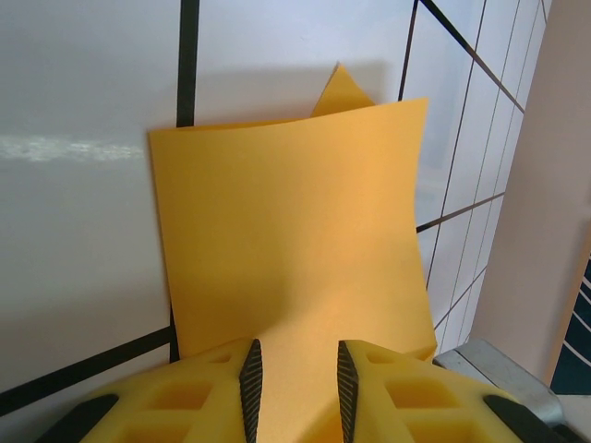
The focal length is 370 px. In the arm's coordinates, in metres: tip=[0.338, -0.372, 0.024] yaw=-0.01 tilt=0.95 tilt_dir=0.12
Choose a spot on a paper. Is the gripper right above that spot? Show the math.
Paper: pixel (290, 242)
Where the gripper would land: (274, 344)
Offset right in the picture ~ 0.007 m
Offset up in the picture ~ 0.027 m
Picture right, in the arm's axes = (cos(yaw), sin(yaw)) = (cos(-0.01), sin(-0.01)) = (1.000, -0.010)
Picture up, in the arm's axes = (-sin(yaw), cos(yaw)) = (0.010, 1.000)
Move = offset right * picture right + offset up * picture up = 0.007 * (1.000, -0.010) + 0.027 * (0.010, 1.000) = (0.007, 0.027) m
Goal = tip + move = (0.338, -0.372) + (0.007, 0.027) = (0.345, -0.345) m
Length of the move = sqrt(0.007**2 + 0.027**2) = 0.028 m
Lined up (within 0.02 m)? 0.028 >= 0.02, so no
